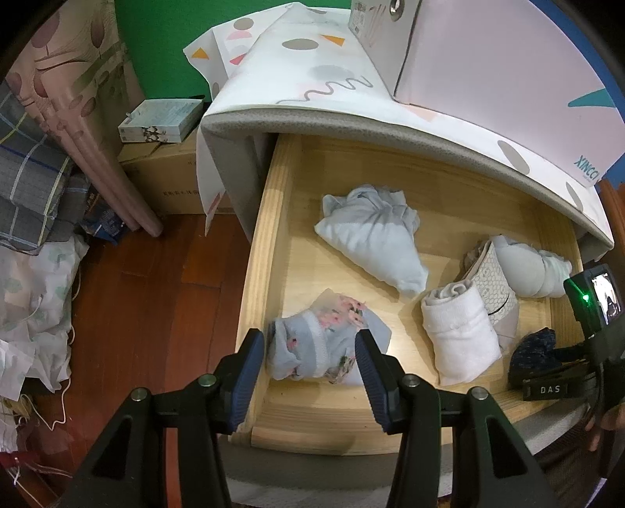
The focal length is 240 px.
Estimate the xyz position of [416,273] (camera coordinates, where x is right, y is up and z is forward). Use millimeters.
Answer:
(90, -4, 187)

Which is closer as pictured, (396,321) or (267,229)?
(267,229)

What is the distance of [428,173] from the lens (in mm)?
267

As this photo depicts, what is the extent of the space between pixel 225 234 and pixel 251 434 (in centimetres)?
53.9

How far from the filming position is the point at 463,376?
16.8 centimetres

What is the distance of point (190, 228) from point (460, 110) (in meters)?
0.639

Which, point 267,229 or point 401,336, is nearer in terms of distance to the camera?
point 267,229

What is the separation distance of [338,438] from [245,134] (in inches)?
7.43

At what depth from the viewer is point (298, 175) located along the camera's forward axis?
254 millimetres

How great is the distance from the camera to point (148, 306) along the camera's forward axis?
51.9cm

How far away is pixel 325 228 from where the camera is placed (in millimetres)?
211

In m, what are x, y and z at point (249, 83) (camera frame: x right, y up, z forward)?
(-0.037, 0.117, 0.115)

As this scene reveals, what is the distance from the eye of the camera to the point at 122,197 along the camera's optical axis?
0.378m

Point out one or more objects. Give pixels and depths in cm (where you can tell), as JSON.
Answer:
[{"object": "wooden drawer", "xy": [269, 242], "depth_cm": 15.4}, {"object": "grey floral underwear", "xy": [324, 352], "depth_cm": 16.3}, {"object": "pale roll", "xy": [527, 266]}, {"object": "white roll", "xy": [461, 336], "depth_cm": 16.8}]

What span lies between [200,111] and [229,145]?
0.464 meters

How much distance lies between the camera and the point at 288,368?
14.4 centimetres

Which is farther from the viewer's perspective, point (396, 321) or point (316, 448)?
point (396, 321)

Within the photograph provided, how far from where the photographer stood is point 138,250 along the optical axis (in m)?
0.567
